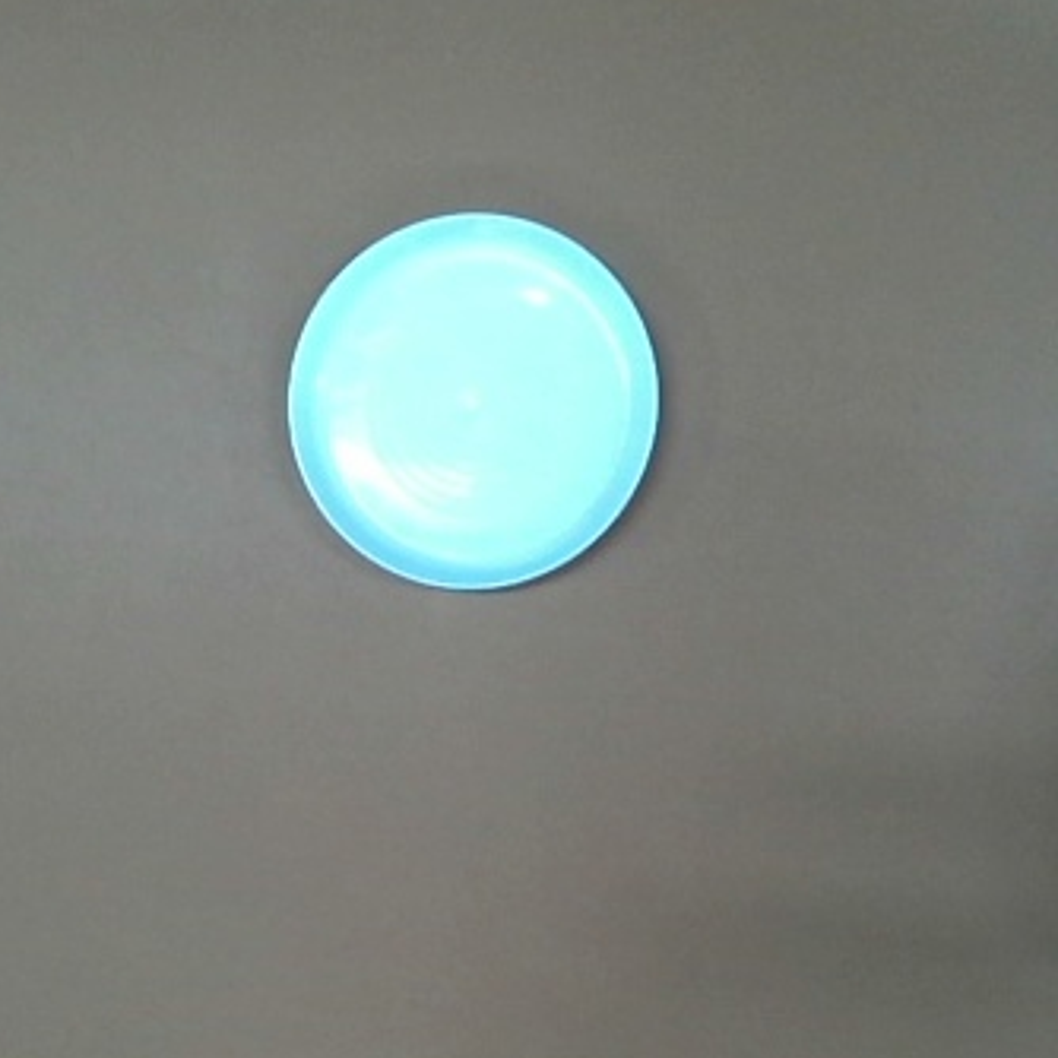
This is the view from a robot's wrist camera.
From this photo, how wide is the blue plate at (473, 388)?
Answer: Probably around 187 millimeters.
